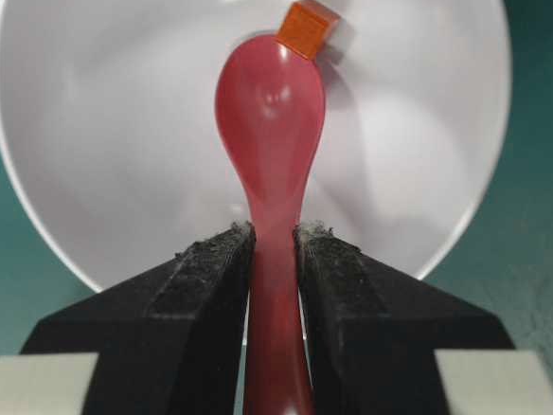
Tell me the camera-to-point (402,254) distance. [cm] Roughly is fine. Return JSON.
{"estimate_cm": 18}
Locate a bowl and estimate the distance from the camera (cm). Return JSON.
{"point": [107, 118], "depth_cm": 22}
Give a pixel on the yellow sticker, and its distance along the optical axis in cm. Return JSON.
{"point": null, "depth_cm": null}
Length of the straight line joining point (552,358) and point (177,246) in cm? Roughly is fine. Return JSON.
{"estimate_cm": 15}
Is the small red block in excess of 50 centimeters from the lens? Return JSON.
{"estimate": false}
